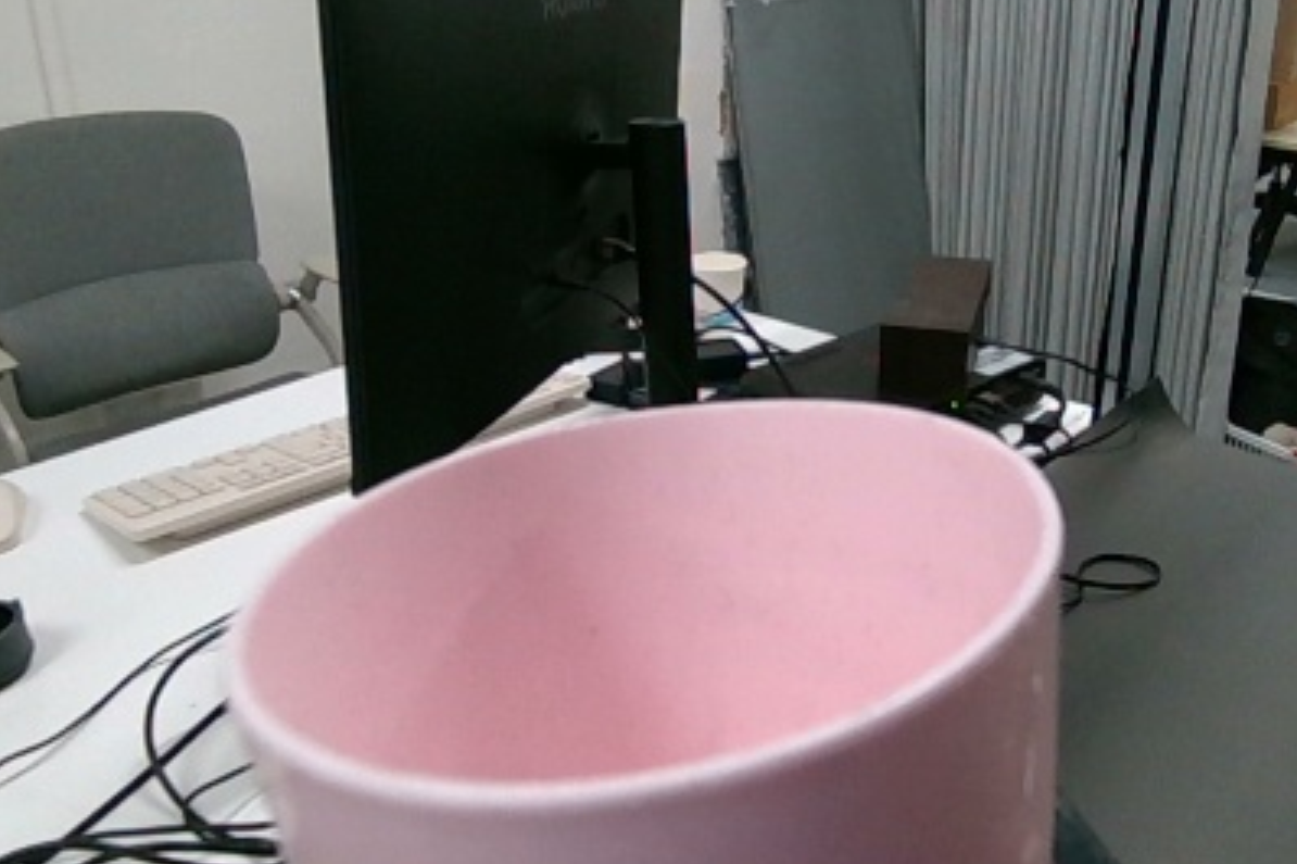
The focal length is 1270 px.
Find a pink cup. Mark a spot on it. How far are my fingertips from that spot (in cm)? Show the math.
Where the fingertips would meet: pixel (739, 843), depth ~ 16.4 cm
Pink cup: pixel (646, 718), depth ~ 13.6 cm
Ahead = object depth - fingertip depth = 13.6 - 16.4 = -2.8 cm
Right of the fingertips ~ -0.8 cm
Down from the fingertips ~ -2.4 cm
Distance = sqrt(ahead**2 + right**2 + down**2) = sqrt((-2.8)**2 + (-0.8)**2 + (-2.4)**2) = 3.8 cm
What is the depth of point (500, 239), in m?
0.846
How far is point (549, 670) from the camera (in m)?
0.130
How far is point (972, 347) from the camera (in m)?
1.179
